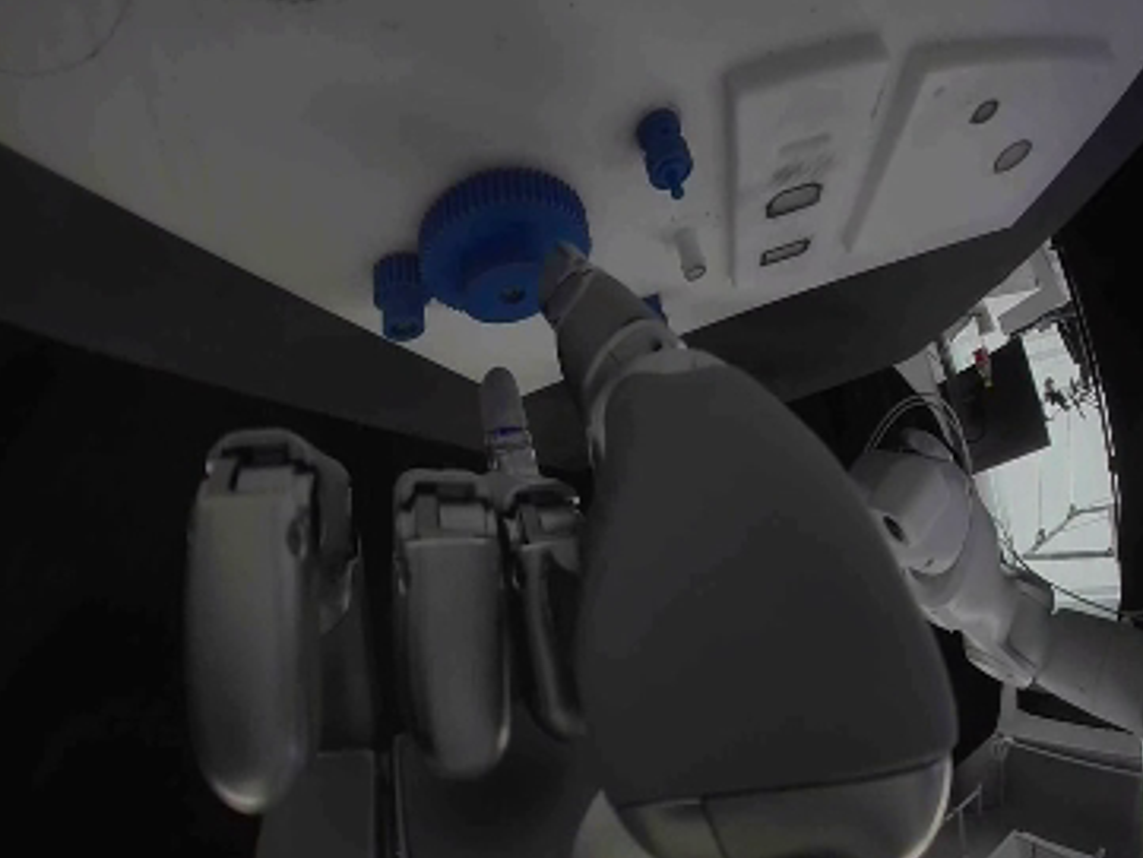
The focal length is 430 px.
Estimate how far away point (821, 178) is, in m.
0.142
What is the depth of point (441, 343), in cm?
20.6
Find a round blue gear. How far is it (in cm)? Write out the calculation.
Position in the image: (486, 242)
Edge pixels: (448, 302), (552, 179)
Apparent span = √((552 − 448)² + (302 − 179)²) = 161 px
True span ≈ 5.0 cm
Depth = focal length × true span ÷ apparent span = 430 × 5.0 ÷ 161 = 13.4 cm
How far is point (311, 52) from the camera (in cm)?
6.7
